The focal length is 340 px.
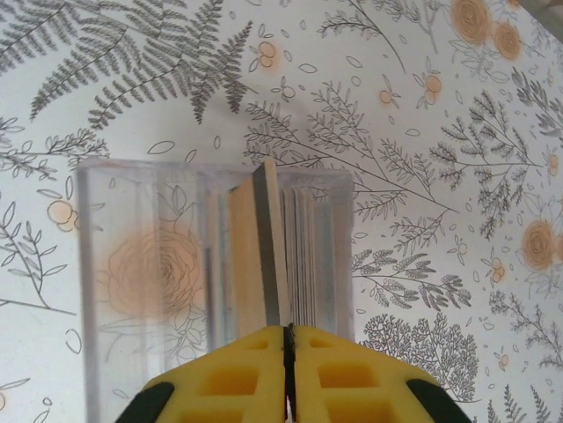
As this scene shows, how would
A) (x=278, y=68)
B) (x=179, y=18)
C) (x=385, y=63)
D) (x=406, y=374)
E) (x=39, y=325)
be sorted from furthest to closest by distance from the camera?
(x=385, y=63), (x=278, y=68), (x=179, y=18), (x=39, y=325), (x=406, y=374)

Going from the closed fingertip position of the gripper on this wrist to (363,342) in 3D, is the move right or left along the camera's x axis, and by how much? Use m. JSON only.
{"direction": "right", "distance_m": 0.046}

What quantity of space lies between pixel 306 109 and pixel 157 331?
13.6 centimetres

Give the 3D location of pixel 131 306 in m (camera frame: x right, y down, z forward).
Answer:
(-0.068, 0.042, 0.153)

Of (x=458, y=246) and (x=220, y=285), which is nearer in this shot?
(x=220, y=285)

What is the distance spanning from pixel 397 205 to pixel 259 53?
0.120 meters

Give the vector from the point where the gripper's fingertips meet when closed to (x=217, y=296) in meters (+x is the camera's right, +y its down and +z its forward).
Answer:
(-0.034, 0.006, 0.075)

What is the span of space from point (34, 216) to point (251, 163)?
9.7cm

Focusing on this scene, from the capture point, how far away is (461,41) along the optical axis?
9.41 inches

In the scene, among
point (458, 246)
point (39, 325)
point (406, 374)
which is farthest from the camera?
point (458, 246)

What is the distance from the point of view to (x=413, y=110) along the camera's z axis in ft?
0.723

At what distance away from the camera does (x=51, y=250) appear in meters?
0.141

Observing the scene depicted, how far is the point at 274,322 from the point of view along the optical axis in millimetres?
103

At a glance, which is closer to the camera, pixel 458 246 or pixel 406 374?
pixel 406 374

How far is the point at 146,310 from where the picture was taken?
0.155m

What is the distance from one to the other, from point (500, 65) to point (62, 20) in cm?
28.1

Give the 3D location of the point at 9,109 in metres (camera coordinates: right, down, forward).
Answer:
(-0.110, -0.041, 0.136)

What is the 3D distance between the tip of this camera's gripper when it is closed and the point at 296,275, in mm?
89

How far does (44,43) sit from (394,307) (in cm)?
22.3

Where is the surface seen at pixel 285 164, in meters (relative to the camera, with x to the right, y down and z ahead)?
(0.001, -0.025, 0.184)

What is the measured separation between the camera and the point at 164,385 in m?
0.062

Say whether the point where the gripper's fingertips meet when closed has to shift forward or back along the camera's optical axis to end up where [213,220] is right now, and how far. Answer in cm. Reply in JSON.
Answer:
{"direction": "forward", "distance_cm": 7.5}

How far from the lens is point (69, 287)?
14.3cm

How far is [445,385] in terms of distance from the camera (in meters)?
0.228

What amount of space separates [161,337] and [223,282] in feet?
0.121

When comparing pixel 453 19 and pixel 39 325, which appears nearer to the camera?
pixel 39 325

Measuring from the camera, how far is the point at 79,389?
144mm
